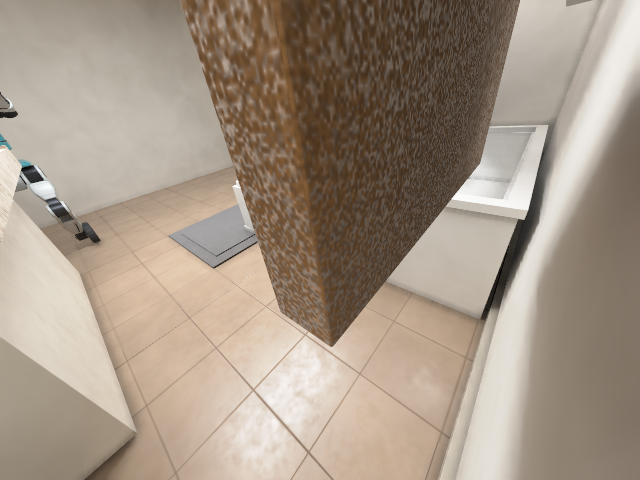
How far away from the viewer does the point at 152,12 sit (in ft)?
9.84

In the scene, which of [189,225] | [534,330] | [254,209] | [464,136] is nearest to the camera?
[254,209]

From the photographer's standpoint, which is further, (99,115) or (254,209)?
(99,115)

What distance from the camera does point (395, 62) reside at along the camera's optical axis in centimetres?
13.2

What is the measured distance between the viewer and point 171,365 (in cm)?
103.1

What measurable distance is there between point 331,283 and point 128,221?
330.2 cm

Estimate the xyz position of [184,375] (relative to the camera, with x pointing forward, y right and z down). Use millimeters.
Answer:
(984, -583, 583)

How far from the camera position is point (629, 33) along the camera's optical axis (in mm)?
413

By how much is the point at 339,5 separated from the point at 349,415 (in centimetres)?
99.3

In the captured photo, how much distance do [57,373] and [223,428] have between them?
51.4 cm

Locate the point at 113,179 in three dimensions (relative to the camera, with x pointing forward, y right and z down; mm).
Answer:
(3148, -2844, -833)

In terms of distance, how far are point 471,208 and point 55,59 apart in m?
4.30

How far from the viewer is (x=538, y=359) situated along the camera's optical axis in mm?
289

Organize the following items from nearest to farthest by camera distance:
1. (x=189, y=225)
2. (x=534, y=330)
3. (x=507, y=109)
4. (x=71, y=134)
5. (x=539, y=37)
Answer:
(x=534, y=330)
(x=539, y=37)
(x=507, y=109)
(x=189, y=225)
(x=71, y=134)

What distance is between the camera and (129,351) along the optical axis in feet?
3.68

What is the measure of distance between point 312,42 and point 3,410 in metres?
1.02

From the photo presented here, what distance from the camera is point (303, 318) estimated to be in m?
0.18

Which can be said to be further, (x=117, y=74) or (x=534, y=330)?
(x=117, y=74)

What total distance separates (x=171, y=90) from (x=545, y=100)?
170.89 inches

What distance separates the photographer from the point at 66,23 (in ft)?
8.26

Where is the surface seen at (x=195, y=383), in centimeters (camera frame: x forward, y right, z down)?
(94.9, -51.7, 59.6)

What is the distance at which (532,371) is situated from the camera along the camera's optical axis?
29.5 centimetres

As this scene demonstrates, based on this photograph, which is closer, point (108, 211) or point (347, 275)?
point (347, 275)
